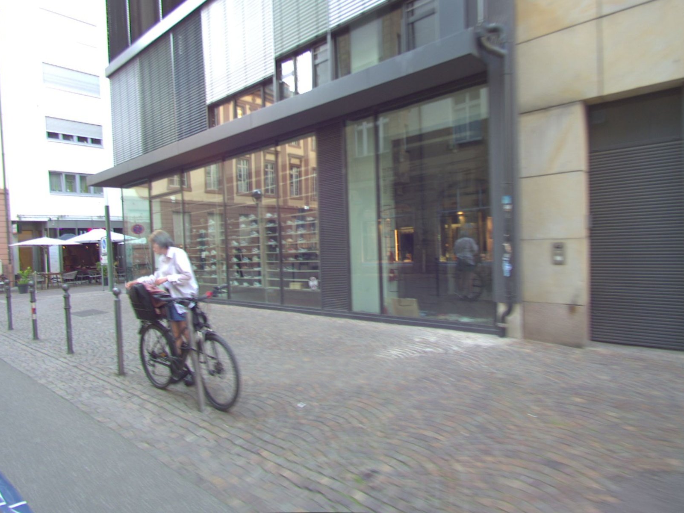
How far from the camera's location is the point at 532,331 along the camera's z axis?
6029mm

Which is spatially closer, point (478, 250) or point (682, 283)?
point (682, 283)

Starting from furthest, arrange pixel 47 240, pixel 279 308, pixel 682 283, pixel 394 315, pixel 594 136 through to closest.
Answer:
pixel 47 240
pixel 279 308
pixel 394 315
pixel 594 136
pixel 682 283

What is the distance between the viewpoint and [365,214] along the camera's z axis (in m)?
8.29

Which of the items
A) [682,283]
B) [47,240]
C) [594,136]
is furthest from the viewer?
[47,240]

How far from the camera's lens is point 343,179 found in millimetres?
8102

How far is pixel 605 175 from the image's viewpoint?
5.70m

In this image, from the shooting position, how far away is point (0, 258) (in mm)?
20701

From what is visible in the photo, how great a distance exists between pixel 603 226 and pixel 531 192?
38.4 inches

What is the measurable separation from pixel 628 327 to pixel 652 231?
1199mm

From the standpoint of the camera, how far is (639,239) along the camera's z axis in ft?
18.1

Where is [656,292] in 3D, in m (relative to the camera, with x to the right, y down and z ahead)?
(3.84, 0.43, 5.42)

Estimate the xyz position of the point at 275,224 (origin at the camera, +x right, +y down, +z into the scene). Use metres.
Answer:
(-1.55, -0.73, 9.77)

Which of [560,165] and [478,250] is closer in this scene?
[560,165]

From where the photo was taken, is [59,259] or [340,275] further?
[59,259]

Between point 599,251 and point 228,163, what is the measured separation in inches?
338

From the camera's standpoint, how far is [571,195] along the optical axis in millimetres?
5667

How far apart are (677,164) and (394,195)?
4248mm

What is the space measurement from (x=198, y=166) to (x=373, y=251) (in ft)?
22.3

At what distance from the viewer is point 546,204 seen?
19.2 feet

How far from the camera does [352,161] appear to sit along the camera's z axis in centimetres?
834

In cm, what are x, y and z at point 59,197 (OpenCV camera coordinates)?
(-1561, -316, 2279)

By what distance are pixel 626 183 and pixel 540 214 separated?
101 cm
